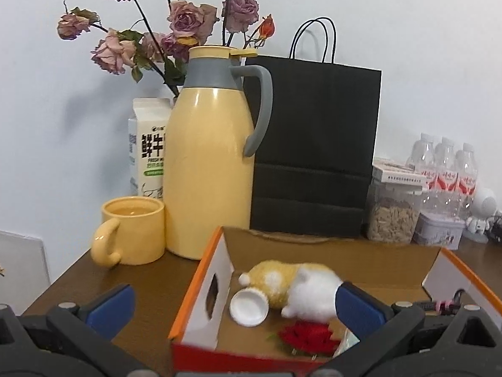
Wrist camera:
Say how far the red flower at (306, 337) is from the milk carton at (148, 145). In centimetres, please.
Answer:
Roughly 38.9 cm.
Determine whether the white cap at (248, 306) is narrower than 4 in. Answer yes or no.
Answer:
Yes.
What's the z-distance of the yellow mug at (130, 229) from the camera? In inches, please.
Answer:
Roughly 16.3 in.
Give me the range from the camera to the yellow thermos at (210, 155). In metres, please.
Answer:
Roughly 0.421 m.
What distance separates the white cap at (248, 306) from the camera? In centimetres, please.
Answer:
Roughly 32.7 cm.
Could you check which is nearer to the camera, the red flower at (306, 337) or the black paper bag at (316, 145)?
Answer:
The red flower.
